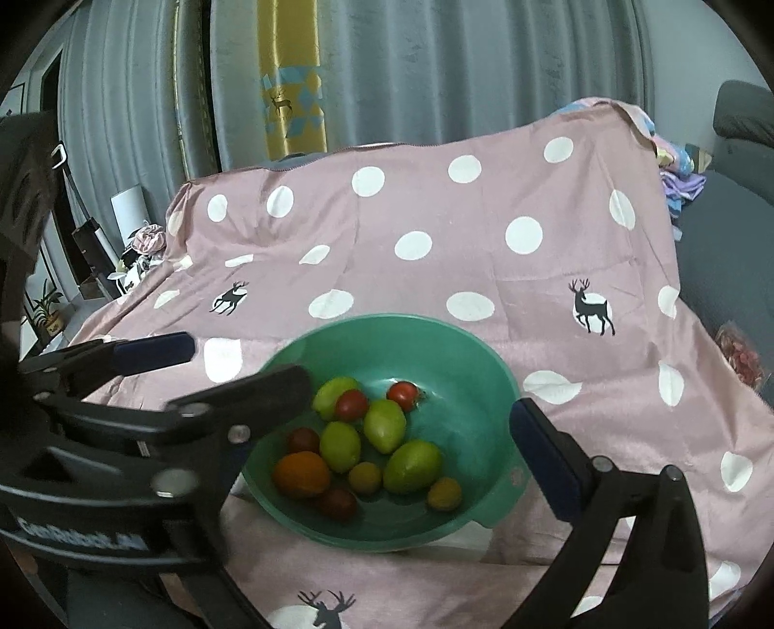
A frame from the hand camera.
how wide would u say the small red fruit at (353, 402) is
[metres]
0.026 metres

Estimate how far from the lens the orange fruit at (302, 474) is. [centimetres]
18.1 centimetres

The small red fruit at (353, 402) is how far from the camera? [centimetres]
23.8 centimetres

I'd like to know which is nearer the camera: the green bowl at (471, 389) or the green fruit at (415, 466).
the green fruit

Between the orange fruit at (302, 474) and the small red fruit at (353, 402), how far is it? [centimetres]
7.6 centimetres

